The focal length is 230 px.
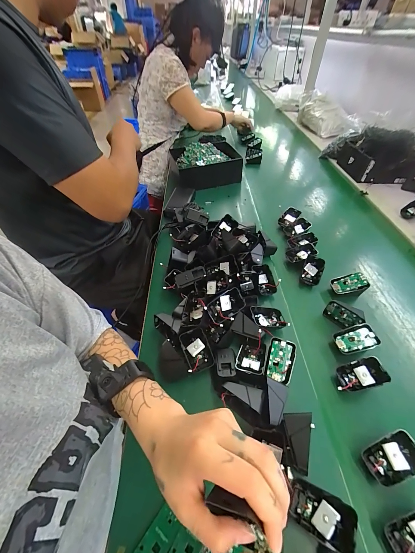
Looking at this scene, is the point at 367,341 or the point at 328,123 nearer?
the point at 367,341

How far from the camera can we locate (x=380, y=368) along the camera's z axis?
377mm

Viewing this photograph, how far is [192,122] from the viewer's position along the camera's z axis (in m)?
1.13

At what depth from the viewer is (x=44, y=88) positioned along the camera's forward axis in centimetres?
36.4

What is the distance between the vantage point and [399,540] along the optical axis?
10.68 inches

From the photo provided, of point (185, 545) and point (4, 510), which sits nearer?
point (4, 510)

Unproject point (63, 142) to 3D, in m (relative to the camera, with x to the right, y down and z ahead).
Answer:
(-0.244, -0.227, 0.394)

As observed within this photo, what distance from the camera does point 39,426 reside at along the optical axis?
0.18 m

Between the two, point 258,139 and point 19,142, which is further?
point 258,139

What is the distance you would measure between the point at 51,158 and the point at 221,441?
488 mm

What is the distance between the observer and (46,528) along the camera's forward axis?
0.584 ft

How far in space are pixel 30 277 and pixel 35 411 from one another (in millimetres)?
123

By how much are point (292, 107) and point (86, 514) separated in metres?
2.07

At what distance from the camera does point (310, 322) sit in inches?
19.15

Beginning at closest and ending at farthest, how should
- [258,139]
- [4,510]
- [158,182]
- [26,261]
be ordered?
[4,510], [26,261], [258,139], [158,182]

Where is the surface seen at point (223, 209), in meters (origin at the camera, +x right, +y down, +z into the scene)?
(0.054, -0.223, 0.768)

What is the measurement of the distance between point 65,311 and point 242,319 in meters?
0.28

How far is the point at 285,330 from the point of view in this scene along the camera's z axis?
1.497 ft

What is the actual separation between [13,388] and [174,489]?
0.15 metres

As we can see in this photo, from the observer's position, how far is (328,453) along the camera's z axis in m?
0.34

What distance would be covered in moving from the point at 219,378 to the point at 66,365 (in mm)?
219

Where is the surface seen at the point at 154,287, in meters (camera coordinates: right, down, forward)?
(-0.121, 0.026, 0.530)

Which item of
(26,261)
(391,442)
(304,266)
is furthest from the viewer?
(304,266)
